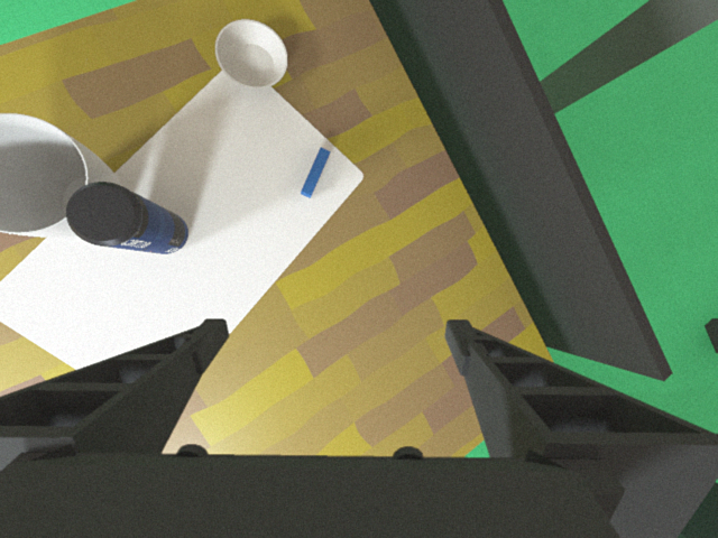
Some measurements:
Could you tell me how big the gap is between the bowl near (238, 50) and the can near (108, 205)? 18 centimeters
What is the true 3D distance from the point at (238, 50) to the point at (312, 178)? 19 centimeters
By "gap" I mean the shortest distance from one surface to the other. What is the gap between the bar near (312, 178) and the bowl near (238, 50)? 9 centimeters
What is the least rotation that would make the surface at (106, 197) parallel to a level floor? 0°
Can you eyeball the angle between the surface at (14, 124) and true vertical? 1°
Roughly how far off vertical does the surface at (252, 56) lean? 90°
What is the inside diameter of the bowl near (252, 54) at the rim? 8 centimeters
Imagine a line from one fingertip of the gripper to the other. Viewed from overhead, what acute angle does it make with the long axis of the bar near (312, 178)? 67°
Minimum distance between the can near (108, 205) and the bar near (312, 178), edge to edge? 15 centimeters
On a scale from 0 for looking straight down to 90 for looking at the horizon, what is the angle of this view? 14°
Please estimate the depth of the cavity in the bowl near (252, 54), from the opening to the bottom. 2 centimeters
